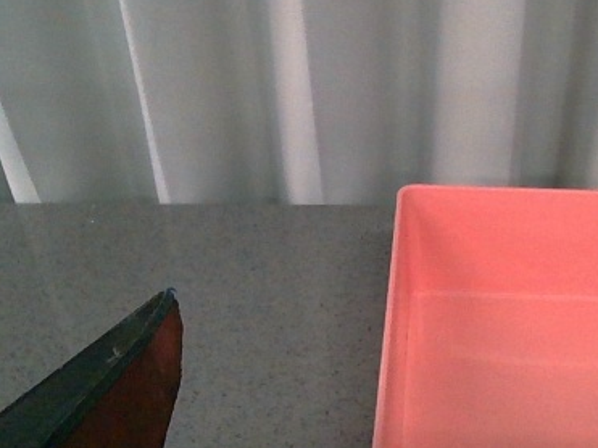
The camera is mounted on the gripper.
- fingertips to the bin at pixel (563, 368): 41.6 centimetres.
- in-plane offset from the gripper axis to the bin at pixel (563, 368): 12.3 centimetres to the right, then 29.8 centimetres down.
